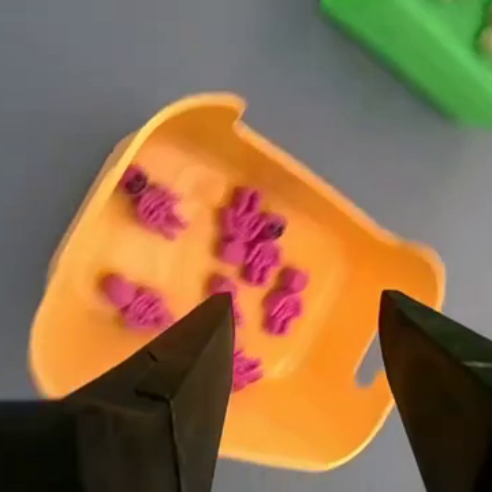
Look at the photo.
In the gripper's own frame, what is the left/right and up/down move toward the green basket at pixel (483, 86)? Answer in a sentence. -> To center the green basket at pixel (483, 86) on the tool axis, the gripper moves 3.2 inches to the right and 2.1 inches up.
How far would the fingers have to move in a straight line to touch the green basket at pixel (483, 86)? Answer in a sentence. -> The green basket at pixel (483, 86) is 5.6 inches away.
